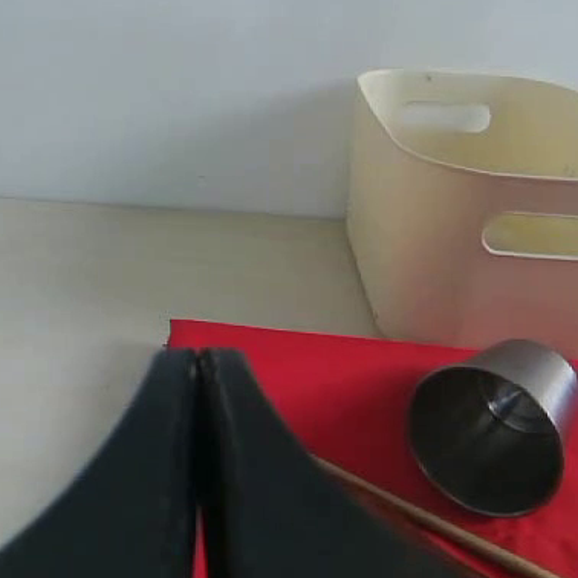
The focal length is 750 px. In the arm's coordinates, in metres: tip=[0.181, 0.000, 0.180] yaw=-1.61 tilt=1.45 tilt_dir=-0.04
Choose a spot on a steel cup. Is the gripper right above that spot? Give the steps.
Steel cup: pixel (494, 421)
Spot straight below the gripper: below the picture
Offset right in the picture ~ 0.174 m
Offset up in the picture ~ 0.222 m
Picture right, in the arm's axes = (cos(yaw), sin(yaw)) = (cos(-1.61), sin(-1.61)) = (-0.039, -0.999)
Picture up, in the arm's axes = (-sin(yaw), cos(yaw)) = (0.999, -0.039)
Move = offset right * picture right + offset up * picture up = 0.174 * (-0.039, -0.999) + 0.222 * (0.999, -0.039) = (0.215, -0.182) m
Target = tip + move = (0.181, 0.000) + (0.215, -0.182) = (0.396, -0.182) m
Length of the move = sqrt(0.215**2 + (-0.182)**2) = 0.282 m
Lined up (within 0.02 m)? 0.282 >= 0.02, so no
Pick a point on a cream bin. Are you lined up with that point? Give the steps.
Cream bin: pixel (502, 207)
Spot straight below the gripper: below the picture
Offset right in the picture ~ 0.179 m
Offset up in the picture ~ 0.287 m
Picture right, in the arm's axes = (cos(yaw), sin(yaw)) = (cos(-1.61), sin(-1.61)) = (-0.039, -0.999)
Picture up, in the arm's axes = (-sin(yaw), cos(yaw)) = (0.999, -0.039)
Move = offset right * picture right + offset up * picture up = 0.179 * (-0.039, -0.999) + 0.287 * (0.999, -0.039) = (0.280, -0.190) m
Target = tip + move = (0.181, 0.000) + (0.280, -0.190) = (0.461, -0.190) m
Length of the move = sqrt(0.280**2 + (-0.190)**2) = 0.338 m
Lined up (within 0.02 m)? 0.338 >= 0.02, so no
